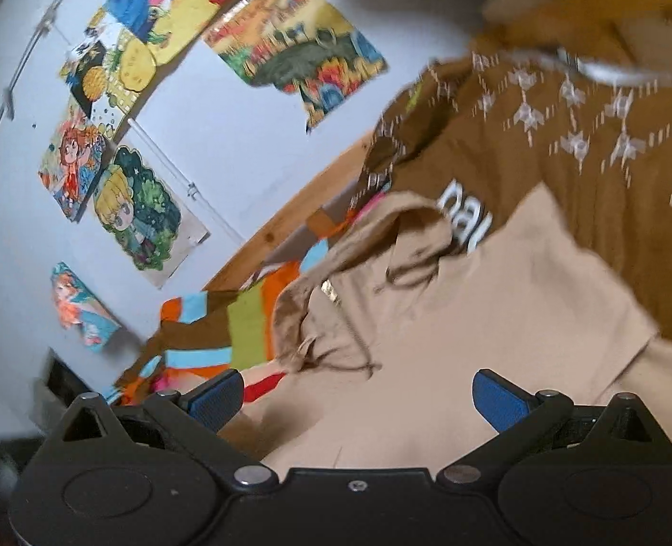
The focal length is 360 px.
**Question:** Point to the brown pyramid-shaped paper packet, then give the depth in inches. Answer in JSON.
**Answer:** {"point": null, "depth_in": null}

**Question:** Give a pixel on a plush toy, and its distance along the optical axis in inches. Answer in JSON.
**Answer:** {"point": null, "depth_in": null}

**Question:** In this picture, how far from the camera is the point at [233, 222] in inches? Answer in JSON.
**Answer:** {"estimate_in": 33.7}

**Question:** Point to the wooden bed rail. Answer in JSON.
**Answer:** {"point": [277, 239]}

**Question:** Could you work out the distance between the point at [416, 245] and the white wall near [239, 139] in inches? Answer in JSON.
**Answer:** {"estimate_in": 21.3}

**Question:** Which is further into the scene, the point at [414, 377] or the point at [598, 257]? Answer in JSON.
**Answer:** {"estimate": "point at [414, 377]"}

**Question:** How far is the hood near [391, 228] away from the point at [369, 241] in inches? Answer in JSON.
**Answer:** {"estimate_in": 1.3}

